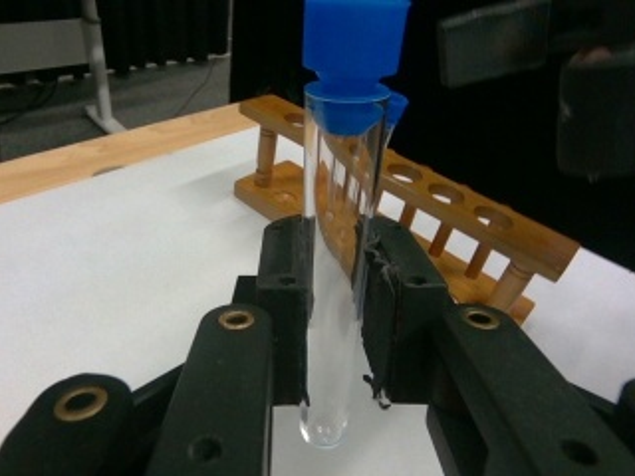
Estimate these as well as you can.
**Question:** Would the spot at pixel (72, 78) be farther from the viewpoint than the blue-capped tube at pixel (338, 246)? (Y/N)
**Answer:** Y.

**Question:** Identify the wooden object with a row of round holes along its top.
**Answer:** It is a wooden test tube rack.

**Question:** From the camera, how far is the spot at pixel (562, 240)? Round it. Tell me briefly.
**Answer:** Looks like 24 cm.

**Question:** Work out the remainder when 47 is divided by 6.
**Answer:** 5

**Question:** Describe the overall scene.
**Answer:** A black gripper holds a clear test tube with a blue stopper above a white tabletop. A wooden test tube rack stands behind it, and the table has a wooden edge. Dark curtains and a grey floor are visible in the background.

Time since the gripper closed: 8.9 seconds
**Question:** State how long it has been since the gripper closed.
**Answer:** It has been 8.9 seconds since the gripper closed.

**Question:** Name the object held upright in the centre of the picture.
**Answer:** A clear test tube

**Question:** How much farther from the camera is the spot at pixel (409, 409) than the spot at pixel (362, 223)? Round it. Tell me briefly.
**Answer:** 17 cm farther.

